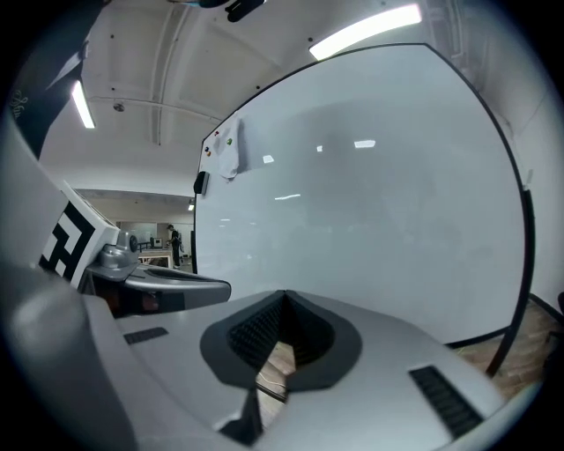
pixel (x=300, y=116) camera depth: 334 millimeters
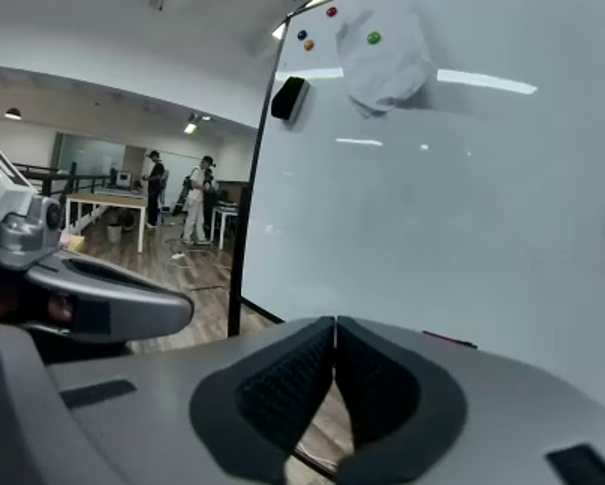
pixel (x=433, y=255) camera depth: 342 millimeters
